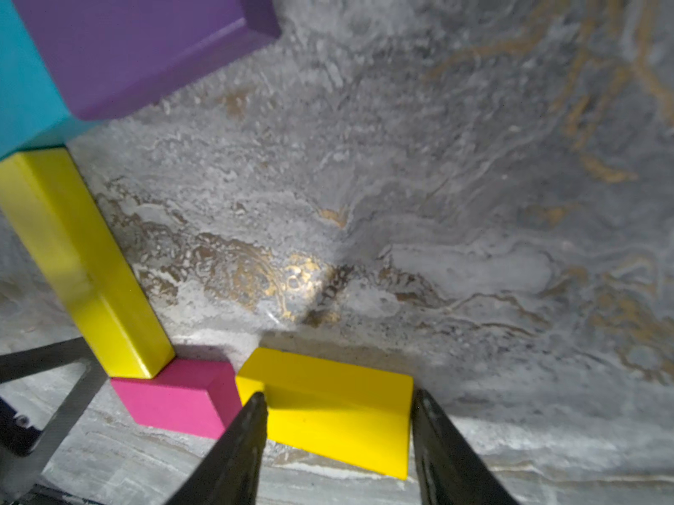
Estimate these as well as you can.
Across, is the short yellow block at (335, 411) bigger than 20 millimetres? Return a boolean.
True
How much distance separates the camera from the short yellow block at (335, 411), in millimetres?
Approximately 93 millimetres.
